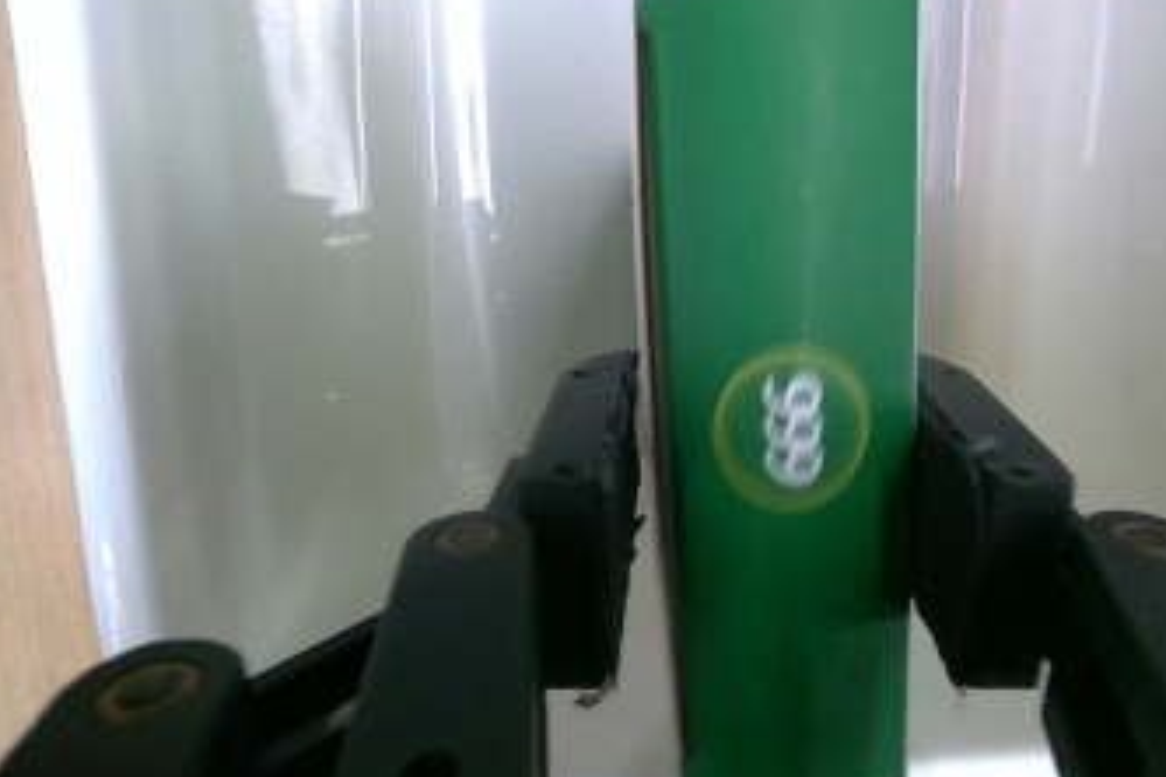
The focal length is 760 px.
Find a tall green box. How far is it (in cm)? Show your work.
Location: (740, 369)
Edges: (653, 376), (912, 376)
Size in pixels = 912 − 653 = 259 px
Actual size ≈ 2.7 cm
Depth = focal length × actual size / size in pixels = 760 × 2.7 / 259 = 7.9 cm
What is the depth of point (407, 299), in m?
0.212
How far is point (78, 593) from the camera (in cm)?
21.6
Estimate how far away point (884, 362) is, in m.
0.079
